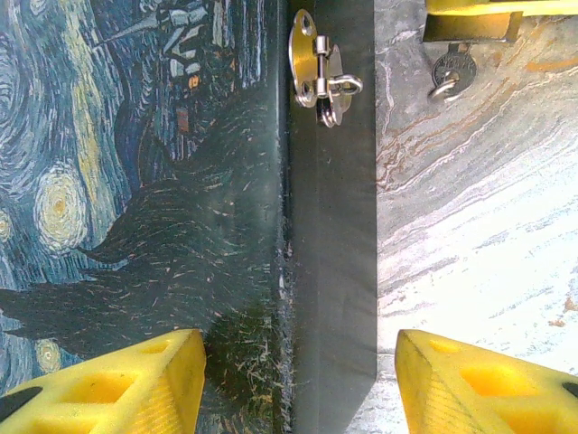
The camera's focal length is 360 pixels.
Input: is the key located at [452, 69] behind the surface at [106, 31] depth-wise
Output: Yes.
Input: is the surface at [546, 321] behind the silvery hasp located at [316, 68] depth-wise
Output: Yes.
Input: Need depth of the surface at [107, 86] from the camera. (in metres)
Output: It's roughly 0.11 metres from the lens.
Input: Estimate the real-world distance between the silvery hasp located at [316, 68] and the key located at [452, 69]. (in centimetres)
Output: ~8 centimetres
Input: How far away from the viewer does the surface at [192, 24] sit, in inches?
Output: Close to 4 inches.
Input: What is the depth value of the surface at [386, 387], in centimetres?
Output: I'd estimate 15 centimetres.
